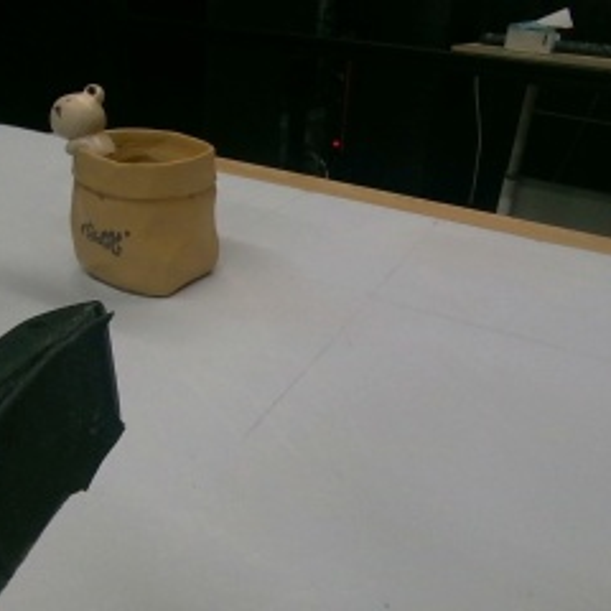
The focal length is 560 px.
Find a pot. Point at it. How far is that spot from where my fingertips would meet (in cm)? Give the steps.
Where the fingertips would meet: at (383, 338), depth ≈ 11.2 cm
Pot: at (141, 212), depth ≈ 28.8 cm
Forward = object depth - fingertip depth = 28.8 - 11.2 = 17.6 cm
Right of the fingertips ≈ -11.2 cm
Down from the fingertips ≈ -5.5 cm
Total distance = √(forward² + right² + down²) = √(17.6² + (-11.2)² + (-5.5)²) = 21.6 cm
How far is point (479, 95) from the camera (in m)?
1.641
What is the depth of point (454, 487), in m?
0.210
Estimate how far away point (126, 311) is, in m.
0.300
